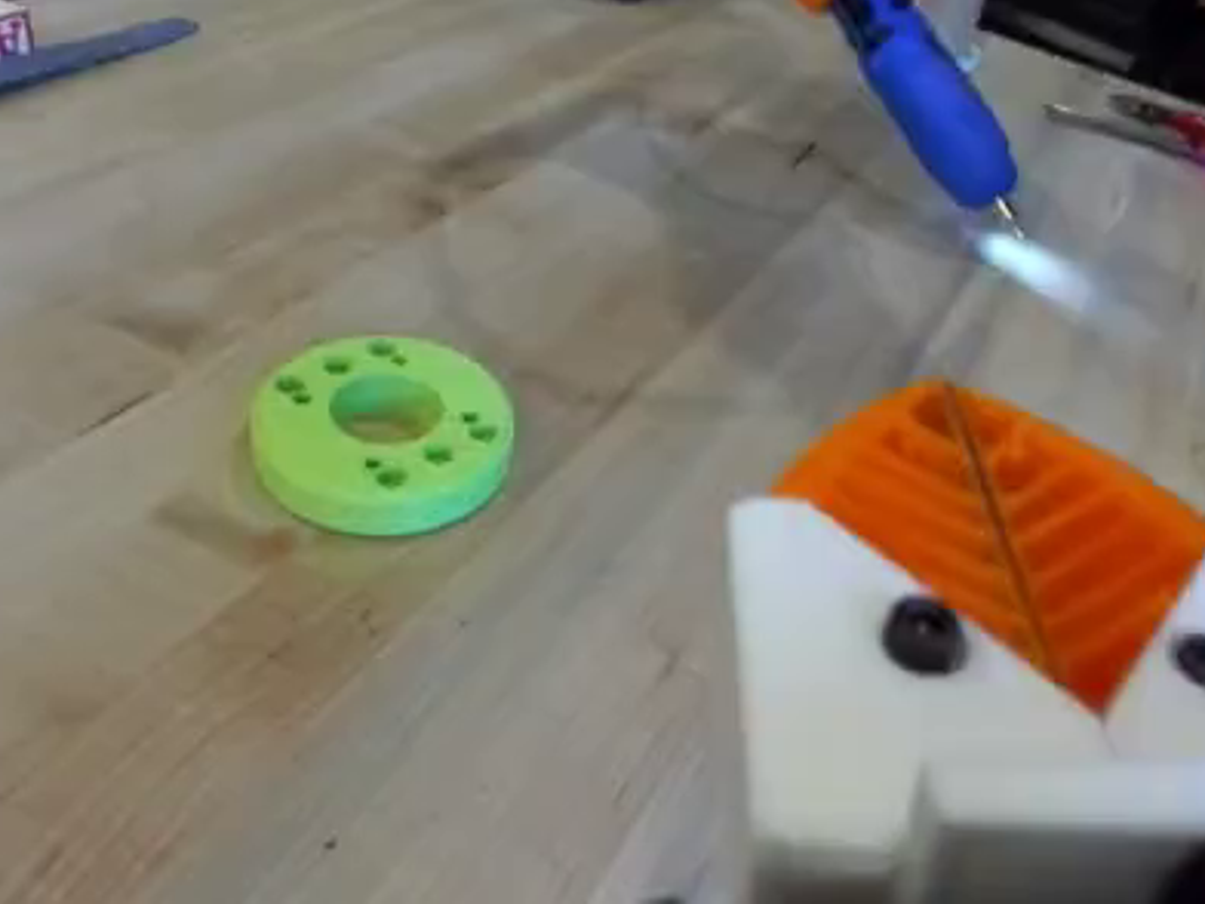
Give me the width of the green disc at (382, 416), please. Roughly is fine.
8 cm
